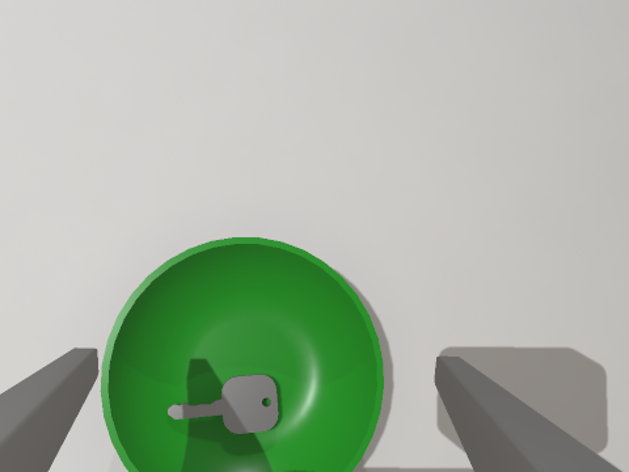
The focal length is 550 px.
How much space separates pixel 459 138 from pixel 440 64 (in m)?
0.042

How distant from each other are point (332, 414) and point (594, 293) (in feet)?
0.503

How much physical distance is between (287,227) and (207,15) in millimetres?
120

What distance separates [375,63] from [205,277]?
0.147 meters

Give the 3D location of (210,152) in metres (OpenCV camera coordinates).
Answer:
(-0.052, -0.042, 0.276)

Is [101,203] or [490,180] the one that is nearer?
[101,203]

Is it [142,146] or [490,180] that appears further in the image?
[490,180]

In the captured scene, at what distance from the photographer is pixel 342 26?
30.0 centimetres

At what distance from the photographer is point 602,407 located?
28.7 cm

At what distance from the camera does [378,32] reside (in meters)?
0.303

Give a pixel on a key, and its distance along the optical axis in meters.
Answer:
(237, 405), 0.247 meters

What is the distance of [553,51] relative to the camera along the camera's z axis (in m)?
0.319

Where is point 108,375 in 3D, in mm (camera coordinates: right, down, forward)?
(-85, 57, 223)

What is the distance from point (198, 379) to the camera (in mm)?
252

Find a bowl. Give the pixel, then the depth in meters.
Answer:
(239, 333), 0.259 meters

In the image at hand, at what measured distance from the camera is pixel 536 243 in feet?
0.973

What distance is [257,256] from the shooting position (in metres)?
0.250

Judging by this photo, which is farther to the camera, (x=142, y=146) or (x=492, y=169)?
(x=492, y=169)

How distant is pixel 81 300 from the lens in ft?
0.831
